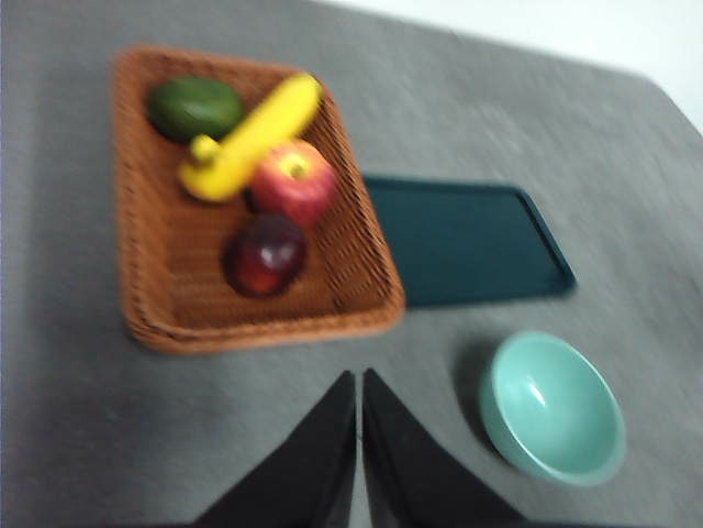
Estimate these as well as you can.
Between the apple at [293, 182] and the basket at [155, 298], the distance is 14 centimeters.
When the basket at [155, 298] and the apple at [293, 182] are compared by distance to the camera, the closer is the basket.
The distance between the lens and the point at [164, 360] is 35 centimeters.
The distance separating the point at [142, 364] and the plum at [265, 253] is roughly 11 centimeters.
